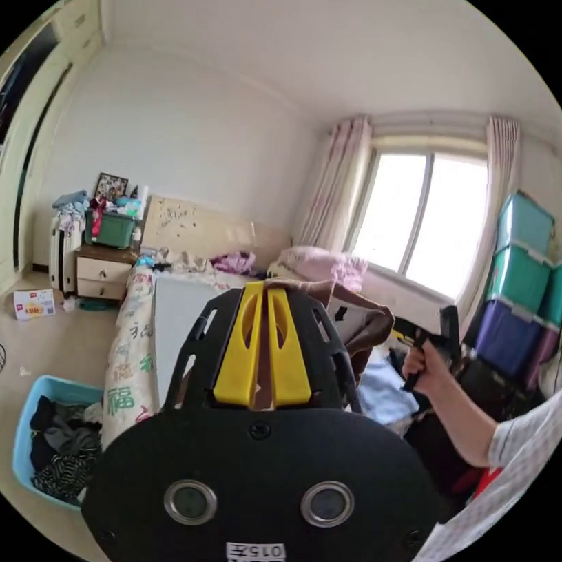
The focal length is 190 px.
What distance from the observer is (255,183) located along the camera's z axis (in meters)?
2.30

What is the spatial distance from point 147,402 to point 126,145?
2369 mm

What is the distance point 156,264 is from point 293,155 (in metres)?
2.29

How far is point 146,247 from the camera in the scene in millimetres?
1700

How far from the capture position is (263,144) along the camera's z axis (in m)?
2.15

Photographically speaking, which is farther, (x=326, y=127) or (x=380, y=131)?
(x=326, y=127)

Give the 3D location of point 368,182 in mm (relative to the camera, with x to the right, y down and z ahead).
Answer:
(1158, -1263, 2213)

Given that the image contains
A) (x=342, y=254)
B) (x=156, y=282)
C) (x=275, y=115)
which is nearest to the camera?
(x=156, y=282)

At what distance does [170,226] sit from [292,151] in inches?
76.39

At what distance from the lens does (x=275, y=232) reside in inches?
105.10

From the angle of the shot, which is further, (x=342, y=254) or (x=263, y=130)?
(x=263, y=130)

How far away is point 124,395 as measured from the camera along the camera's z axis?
0.42 metres

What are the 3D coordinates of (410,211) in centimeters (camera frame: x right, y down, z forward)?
(148.3, -77.4, 184.5)

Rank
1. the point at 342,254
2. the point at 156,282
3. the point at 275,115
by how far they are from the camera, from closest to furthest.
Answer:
the point at 156,282, the point at 342,254, the point at 275,115

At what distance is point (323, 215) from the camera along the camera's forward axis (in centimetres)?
235.5

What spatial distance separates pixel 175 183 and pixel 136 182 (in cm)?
44.0

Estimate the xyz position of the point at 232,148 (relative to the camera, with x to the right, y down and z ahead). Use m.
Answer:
(-0.561, -1.611, 1.977)

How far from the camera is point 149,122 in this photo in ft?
4.43

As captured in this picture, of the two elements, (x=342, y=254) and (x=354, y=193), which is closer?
(x=342, y=254)

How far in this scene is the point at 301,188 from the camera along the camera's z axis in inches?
105.57

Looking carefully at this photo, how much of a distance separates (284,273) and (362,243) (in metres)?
1.14

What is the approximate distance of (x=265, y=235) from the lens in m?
2.58

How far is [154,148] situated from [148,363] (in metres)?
2.17
